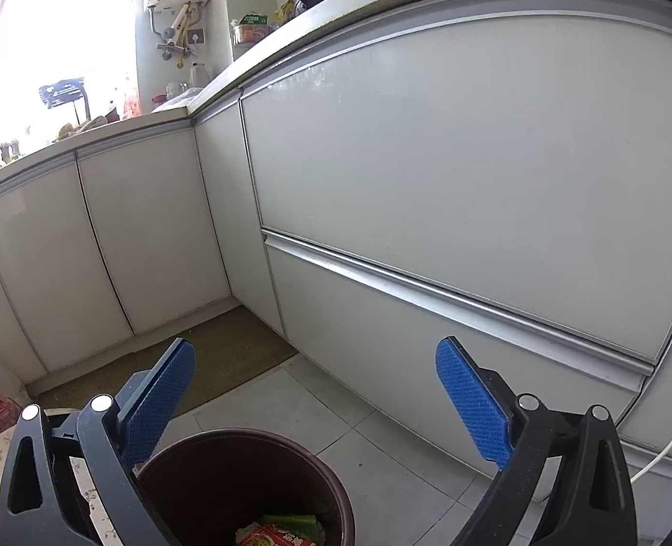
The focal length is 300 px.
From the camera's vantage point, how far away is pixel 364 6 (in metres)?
0.227

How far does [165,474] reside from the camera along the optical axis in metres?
0.265

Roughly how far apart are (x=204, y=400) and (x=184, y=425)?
0.096m

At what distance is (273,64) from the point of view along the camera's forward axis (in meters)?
0.402

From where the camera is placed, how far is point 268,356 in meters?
0.873

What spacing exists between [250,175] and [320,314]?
333 mm

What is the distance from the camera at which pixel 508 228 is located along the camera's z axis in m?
0.248

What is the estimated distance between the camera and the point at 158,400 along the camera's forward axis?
73 mm

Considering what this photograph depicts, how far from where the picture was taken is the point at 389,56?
10.30 inches

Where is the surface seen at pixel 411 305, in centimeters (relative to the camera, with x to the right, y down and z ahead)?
(10.1, 4.4, 39.0)

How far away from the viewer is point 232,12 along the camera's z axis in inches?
34.60

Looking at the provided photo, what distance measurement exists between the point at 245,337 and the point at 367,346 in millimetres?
593

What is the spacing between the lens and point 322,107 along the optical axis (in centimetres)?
37.2

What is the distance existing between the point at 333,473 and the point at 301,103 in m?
0.494

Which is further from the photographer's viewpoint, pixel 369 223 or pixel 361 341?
pixel 361 341

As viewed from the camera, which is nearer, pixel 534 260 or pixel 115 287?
pixel 534 260

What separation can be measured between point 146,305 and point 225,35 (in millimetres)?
1205

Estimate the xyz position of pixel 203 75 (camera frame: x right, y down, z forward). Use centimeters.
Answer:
(-61.6, -93.3, 107.1)

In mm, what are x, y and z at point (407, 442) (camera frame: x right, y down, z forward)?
(160, 372, 562)

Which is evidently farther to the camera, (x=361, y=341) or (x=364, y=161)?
(x=361, y=341)

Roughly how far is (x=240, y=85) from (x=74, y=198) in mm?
613

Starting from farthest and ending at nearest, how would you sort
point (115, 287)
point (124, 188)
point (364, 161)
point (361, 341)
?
point (115, 287)
point (124, 188)
point (361, 341)
point (364, 161)

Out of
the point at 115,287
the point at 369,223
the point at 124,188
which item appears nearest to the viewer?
the point at 369,223
